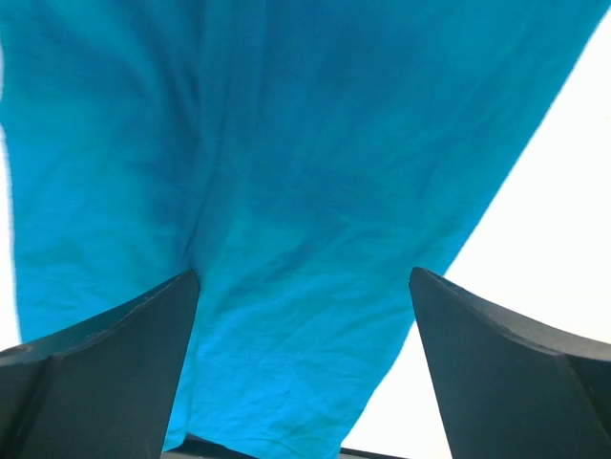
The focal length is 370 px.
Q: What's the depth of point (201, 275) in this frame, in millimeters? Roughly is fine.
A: 183
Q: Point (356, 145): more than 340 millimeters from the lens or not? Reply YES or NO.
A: NO
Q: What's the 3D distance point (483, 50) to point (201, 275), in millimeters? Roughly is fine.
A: 155
